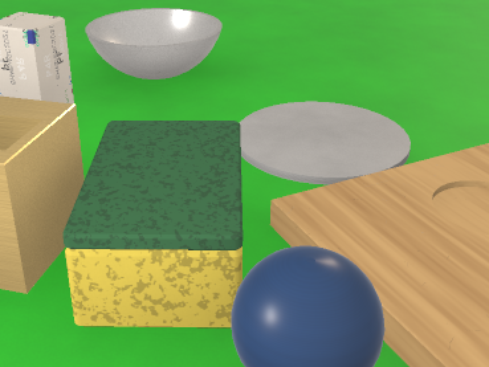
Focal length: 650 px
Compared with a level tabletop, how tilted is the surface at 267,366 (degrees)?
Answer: Approximately 89°.
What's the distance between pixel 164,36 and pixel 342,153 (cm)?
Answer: Approximately 20.1cm.
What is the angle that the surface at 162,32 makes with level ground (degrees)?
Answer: Approximately 54°.
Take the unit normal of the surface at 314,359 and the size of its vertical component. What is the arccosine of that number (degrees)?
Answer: Approximately 75°.
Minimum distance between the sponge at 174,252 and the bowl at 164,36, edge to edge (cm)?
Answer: Approximately 12.7cm.
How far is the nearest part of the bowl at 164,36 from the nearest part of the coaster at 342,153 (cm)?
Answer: Approximately 6.6cm.
